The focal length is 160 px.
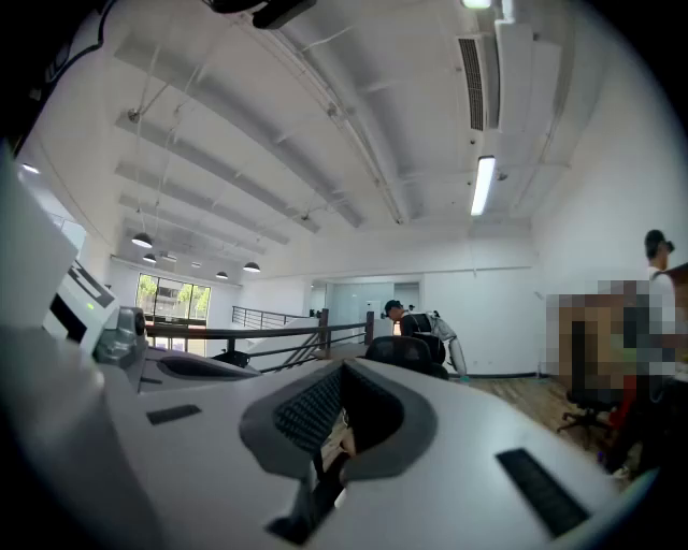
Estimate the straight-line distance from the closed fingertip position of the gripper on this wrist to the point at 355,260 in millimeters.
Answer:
3835

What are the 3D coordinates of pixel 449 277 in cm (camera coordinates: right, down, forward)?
(198.8, 3.9, 279.4)

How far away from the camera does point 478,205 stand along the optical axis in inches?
74.86

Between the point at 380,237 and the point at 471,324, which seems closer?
the point at 471,324

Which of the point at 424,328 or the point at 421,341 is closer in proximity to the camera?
the point at 421,341

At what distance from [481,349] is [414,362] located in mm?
2698

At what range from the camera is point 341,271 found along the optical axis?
4.045 meters

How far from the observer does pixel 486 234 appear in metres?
2.526

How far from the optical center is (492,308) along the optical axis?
228.1 cm

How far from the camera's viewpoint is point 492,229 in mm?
2465

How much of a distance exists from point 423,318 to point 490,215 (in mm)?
2684

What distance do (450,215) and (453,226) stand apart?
25.6 centimetres

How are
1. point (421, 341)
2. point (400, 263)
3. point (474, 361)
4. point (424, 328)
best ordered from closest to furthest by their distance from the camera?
point (421, 341)
point (424, 328)
point (474, 361)
point (400, 263)

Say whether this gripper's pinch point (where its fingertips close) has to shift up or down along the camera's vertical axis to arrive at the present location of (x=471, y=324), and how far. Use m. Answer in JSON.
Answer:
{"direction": "down", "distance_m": 0.832}

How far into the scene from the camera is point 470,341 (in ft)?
7.789

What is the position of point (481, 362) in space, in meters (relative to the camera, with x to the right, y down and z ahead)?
(2.388, 1.533, 2.171)

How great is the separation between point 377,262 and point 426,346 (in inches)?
117.66

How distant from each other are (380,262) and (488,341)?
2.653 meters

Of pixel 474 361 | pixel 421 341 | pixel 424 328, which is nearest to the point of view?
pixel 421 341

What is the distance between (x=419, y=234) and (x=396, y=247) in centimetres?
57.8

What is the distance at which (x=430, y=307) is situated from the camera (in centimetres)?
288.6

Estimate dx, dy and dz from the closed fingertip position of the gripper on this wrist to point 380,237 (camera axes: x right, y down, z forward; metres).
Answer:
(0.814, -0.931, 3.585)

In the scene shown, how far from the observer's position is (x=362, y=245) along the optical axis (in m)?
3.885

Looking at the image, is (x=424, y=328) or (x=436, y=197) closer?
(x=424, y=328)

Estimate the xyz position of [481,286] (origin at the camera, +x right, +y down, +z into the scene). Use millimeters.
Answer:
(2472, 194, 2466)

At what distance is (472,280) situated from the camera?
256.8 cm
